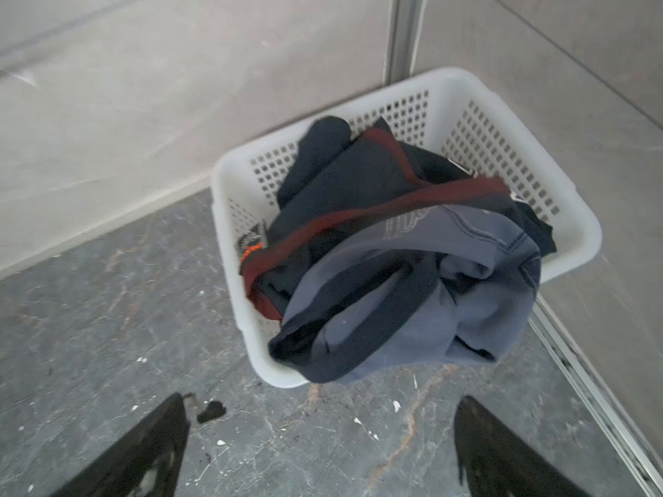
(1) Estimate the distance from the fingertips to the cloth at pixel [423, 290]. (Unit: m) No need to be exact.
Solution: 0.11 m
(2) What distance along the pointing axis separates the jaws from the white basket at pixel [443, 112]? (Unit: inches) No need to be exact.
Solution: 14 in
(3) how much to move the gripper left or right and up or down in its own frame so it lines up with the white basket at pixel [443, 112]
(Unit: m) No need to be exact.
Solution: right by 0.17 m, then up by 0.07 m
